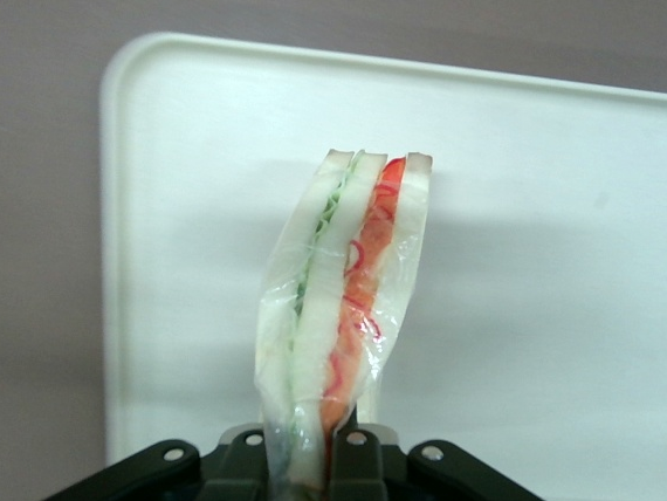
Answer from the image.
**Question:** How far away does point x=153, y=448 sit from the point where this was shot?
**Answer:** 11.2 centimetres

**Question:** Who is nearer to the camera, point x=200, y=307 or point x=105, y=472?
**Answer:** point x=105, y=472

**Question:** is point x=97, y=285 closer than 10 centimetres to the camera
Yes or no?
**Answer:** no

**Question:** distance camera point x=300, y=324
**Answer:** 13.2 centimetres

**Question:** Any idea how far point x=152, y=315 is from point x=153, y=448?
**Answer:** 15.3 centimetres

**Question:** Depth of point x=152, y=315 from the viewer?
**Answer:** 25.4 centimetres

